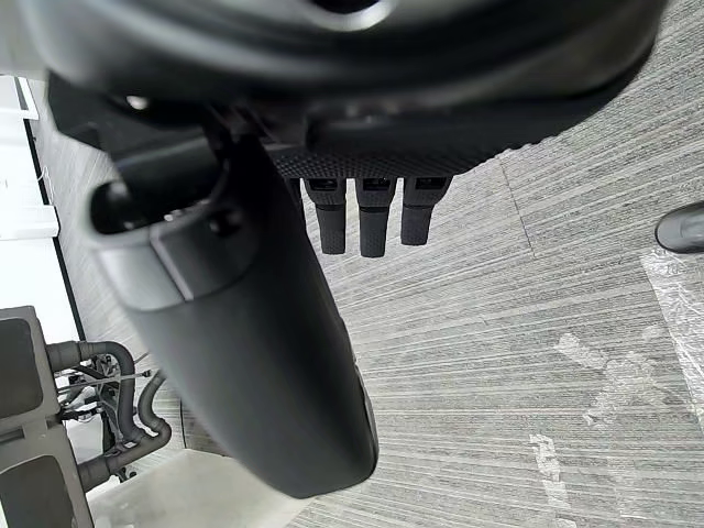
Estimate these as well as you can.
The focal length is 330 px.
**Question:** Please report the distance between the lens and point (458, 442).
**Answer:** Somewhere near 73.8cm.

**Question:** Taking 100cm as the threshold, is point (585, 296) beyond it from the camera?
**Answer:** No.

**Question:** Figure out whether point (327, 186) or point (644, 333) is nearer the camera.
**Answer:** Point (327, 186) is closest.

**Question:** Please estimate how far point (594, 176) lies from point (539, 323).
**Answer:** About 26.0cm, straight-line.

